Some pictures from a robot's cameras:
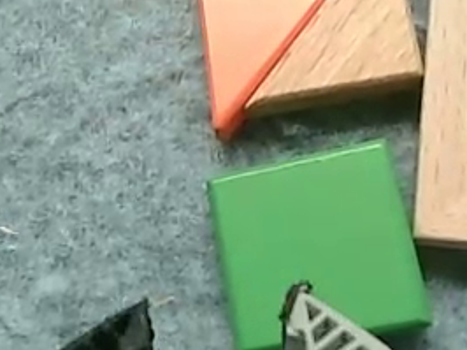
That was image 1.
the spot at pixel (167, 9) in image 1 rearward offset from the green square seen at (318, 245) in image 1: 3.0 cm.
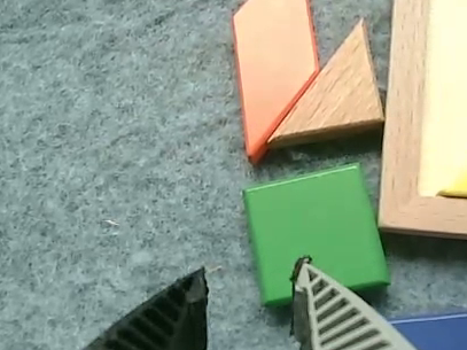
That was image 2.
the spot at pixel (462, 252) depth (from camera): 14.3 cm.
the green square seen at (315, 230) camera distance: 14.4 cm.
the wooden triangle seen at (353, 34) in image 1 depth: 15.6 cm.
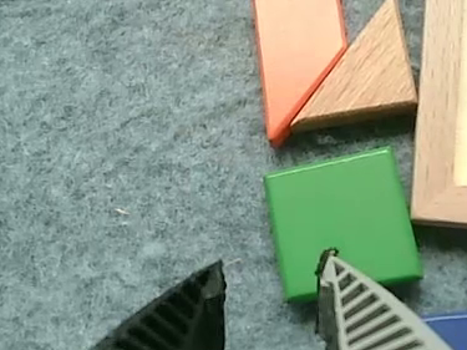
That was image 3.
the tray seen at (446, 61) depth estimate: 14.8 cm.
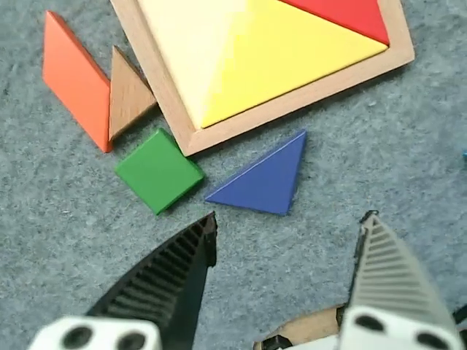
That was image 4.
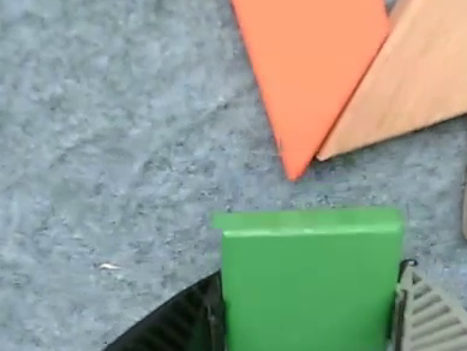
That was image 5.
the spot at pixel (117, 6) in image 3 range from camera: 19.3 cm.
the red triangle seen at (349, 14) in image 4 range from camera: 14.8 cm.
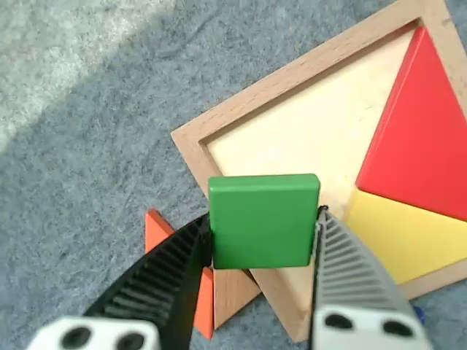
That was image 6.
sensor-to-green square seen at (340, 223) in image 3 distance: 14.4 cm.
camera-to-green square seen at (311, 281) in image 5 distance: 11.6 cm.
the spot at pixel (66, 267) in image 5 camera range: 13.3 cm.
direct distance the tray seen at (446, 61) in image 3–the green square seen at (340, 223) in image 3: 5.1 cm.
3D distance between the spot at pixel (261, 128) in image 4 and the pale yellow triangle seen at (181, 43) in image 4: 5.8 cm.
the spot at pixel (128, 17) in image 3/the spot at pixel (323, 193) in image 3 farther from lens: The spot at pixel (128, 17) in image 3.
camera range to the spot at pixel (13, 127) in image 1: 17.4 cm.
